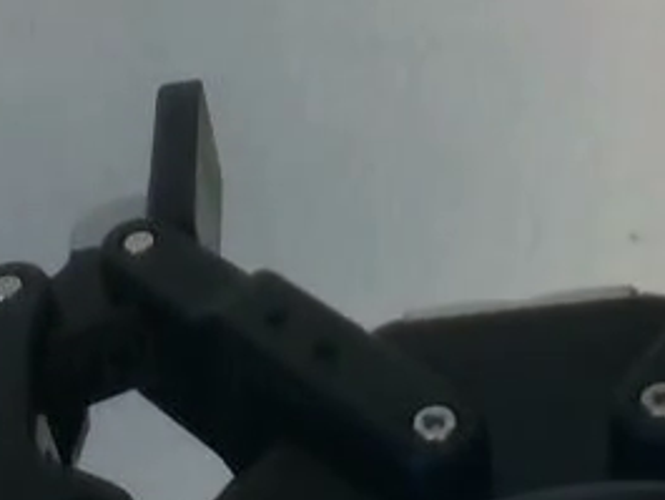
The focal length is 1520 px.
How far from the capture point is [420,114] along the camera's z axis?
1.591 ft

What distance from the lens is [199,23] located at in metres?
0.464

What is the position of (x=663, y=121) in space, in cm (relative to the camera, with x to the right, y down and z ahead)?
(10.4, -4.0, 48.6)

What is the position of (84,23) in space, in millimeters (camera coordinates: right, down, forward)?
(-76, -69, 465)

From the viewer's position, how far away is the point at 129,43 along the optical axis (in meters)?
0.469

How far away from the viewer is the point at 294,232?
517mm

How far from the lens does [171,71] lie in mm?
475

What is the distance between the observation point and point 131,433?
1.911 feet

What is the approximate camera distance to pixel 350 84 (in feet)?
1.569

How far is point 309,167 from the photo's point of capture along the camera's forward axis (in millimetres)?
499

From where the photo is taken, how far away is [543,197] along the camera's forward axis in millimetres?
506
